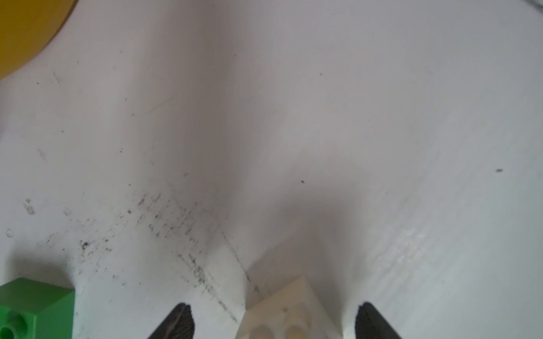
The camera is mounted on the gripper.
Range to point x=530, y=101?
9.6 centimetres.
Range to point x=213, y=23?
11.1 centimetres.
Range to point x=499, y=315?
10.2 centimetres.
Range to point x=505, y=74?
9.7 centimetres.
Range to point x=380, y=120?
10.4 centimetres.
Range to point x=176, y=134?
11.6 centimetres.
